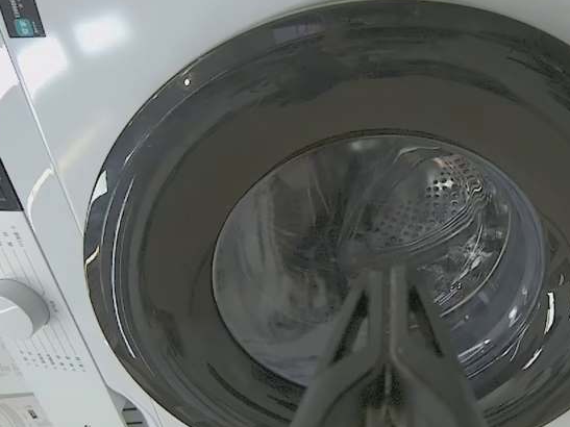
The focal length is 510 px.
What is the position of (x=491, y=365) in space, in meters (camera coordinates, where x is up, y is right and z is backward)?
(-0.166, 0.222, -0.527)

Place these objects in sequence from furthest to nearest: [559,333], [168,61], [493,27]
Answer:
[559,333] > [168,61] > [493,27]

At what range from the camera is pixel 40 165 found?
1.532 feet

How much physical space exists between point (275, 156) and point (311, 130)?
3.5cm

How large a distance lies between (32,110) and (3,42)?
5.4cm

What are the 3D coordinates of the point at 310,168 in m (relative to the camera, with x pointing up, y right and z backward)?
(0.040, 0.024, -0.468)

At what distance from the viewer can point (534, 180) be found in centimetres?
38.3

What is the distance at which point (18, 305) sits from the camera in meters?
0.542

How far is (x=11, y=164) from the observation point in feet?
1.544

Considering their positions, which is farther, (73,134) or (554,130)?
(73,134)

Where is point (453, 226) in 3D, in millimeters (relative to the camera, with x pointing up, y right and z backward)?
(-14, 169, -494)

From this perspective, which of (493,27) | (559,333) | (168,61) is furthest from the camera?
(559,333)

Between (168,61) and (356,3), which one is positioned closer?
(356,3)

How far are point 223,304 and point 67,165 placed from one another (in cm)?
18.2

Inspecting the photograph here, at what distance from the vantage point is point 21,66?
422 mm

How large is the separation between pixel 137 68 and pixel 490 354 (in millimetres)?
438

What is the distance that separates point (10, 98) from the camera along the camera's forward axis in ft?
1.439

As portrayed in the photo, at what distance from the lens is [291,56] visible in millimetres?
346

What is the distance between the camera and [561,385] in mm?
502

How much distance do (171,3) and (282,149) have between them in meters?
0.128

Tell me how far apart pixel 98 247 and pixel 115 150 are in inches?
3.51

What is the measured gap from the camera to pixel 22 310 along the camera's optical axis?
0.544 m
